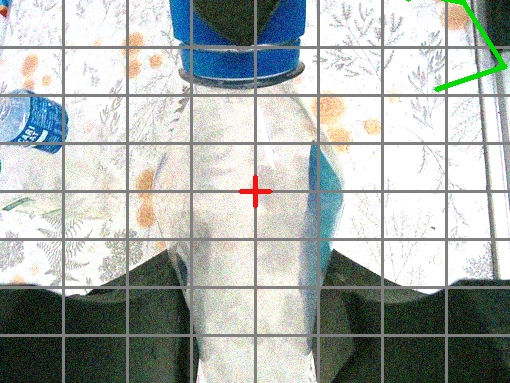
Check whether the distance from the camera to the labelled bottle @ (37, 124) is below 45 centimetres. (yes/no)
Yes.
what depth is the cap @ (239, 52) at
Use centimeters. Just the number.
6.4
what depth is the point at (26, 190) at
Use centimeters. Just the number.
30.1
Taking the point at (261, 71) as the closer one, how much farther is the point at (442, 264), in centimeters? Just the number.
22.4
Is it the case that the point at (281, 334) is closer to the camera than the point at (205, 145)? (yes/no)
No.
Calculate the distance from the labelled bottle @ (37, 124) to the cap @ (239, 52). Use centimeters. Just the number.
34.9
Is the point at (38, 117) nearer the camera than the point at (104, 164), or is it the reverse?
point at (38, 117)
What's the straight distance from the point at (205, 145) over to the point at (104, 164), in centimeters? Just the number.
40.3
